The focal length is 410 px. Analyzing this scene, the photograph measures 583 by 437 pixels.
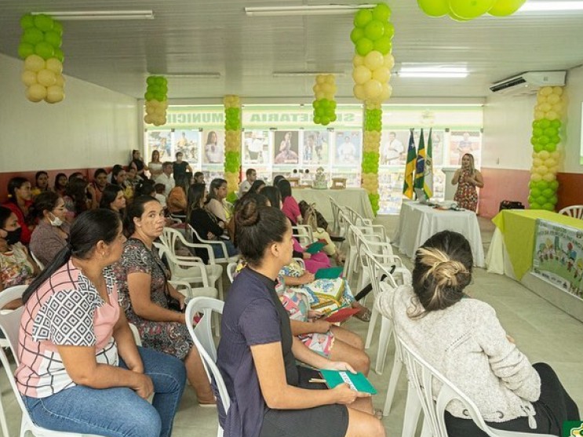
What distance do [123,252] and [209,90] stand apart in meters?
8.41

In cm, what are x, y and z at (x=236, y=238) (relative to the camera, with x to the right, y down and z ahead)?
(-22, 8, 166)

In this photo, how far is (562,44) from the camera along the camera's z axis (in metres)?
5.70

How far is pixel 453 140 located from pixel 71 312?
11.2m

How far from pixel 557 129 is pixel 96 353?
8406 millimetres

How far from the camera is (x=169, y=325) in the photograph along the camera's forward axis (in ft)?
7.04

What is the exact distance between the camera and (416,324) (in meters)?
1.51

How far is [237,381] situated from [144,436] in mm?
463

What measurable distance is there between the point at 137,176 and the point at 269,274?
24.8ft

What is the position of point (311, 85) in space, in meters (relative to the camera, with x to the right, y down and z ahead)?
(0.43, -2.90, 8.87)

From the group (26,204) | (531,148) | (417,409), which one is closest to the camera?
(417,409)

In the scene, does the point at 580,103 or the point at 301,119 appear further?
the point at 301,119

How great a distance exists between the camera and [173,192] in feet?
17.8

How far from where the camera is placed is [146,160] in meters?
11.9

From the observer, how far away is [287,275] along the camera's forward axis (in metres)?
2.71

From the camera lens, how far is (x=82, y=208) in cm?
437

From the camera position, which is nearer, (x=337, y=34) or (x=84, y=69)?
(x=337, y=34)

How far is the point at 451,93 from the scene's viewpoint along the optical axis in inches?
407

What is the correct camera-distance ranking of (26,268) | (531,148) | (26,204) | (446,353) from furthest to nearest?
(531,148)
(26,204)
(26,268)
(446,353)

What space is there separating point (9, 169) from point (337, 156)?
7.78 meters

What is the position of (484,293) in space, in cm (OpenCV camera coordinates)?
(202, 78, 448)

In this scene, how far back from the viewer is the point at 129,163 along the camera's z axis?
10527 mm

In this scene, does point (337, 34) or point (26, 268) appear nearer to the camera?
point (26, 268)
